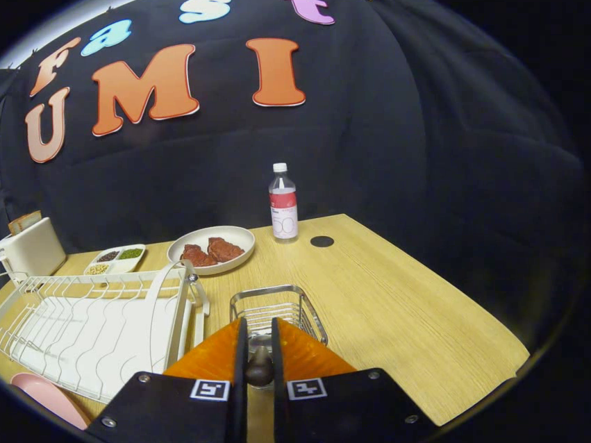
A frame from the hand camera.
Question: Depth estimate for the point at (178, 188), please. Measure in mm.
Answer: The point at (178, 188) sits about 573 millimetres away.

Question: How far from the camera would you say the point at (245, 182) is (mm)?
Answer: About 621 millimetres from the camera.

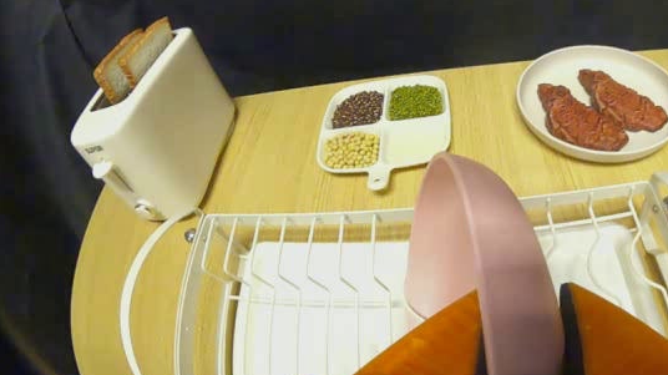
Question: Depth estimate for the point at (218, 24), please. Measure in mm.
Answer: The point at (218, 24) sits about 634 millimetres away.

Question: How far from the camera would you say the point at (578, 309) is (mm)?
Answer: About 107 millimetres from the camera.

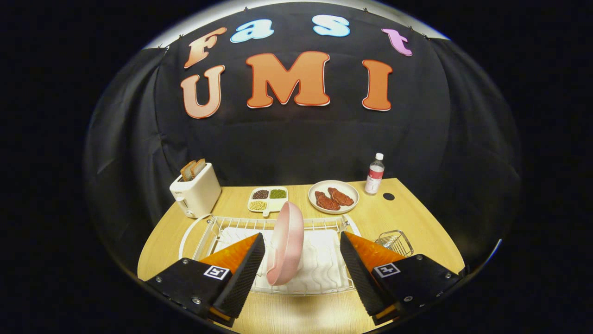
Question: Depth estimate for the point at (295, 81), please. Measure in mm.
Answer: The point at (295, 81) sits about 509 millimetres away.

Question: How far from the camera would you say the point at (373, 86) is (mm)?
Answer: About 505 millimetres from the camera.

